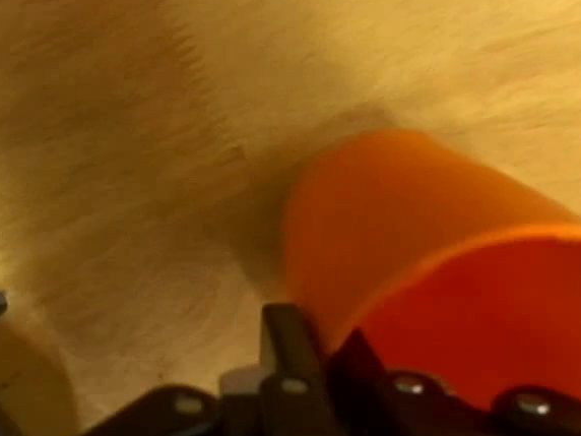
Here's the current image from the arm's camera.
The cup near (427,196) has a depth from the camera of 17 cm.
The distance between the lens and the point at (501,82) is 24 cm.
distance from the cup near (427,196) to the point at (501,82) is roughly 9 cm
